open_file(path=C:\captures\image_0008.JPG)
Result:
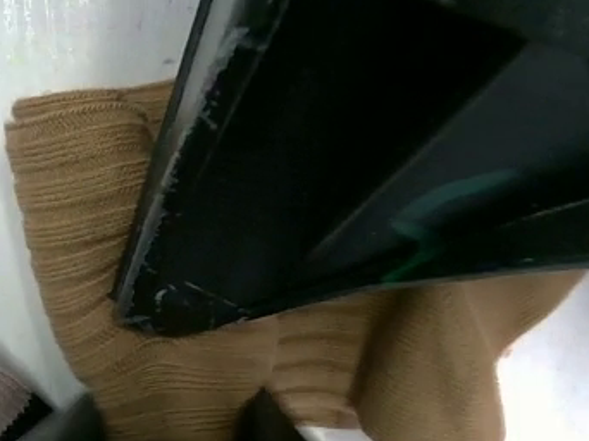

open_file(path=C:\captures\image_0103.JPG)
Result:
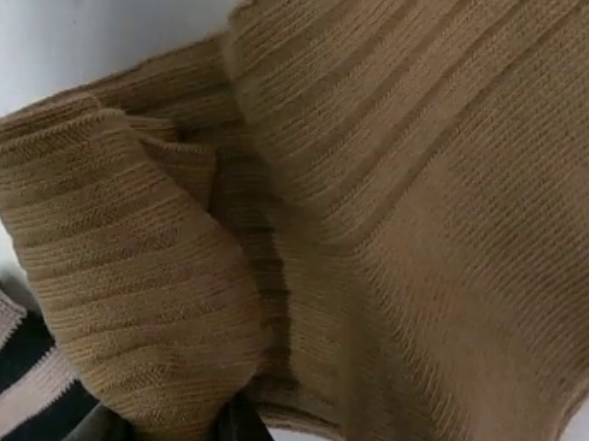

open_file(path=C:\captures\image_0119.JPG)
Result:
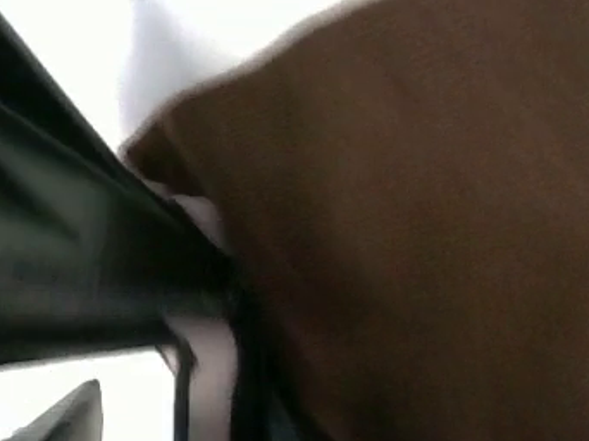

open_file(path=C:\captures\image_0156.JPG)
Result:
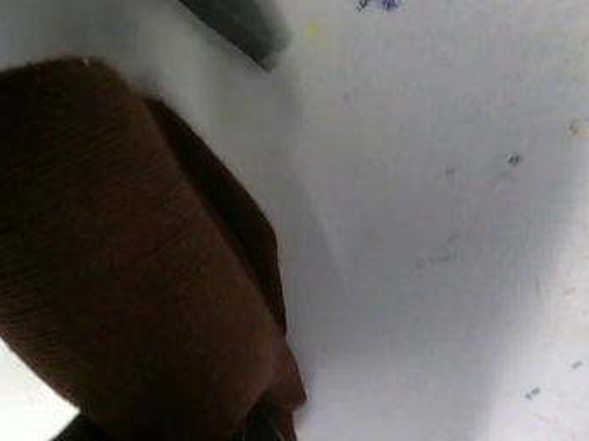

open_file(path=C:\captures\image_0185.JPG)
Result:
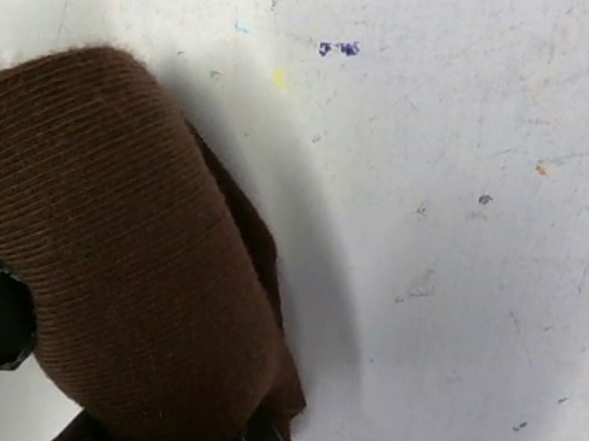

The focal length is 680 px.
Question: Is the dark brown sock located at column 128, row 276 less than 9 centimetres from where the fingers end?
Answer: yep

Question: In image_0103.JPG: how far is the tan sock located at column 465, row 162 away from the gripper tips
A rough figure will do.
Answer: Close to 8 centimetres.

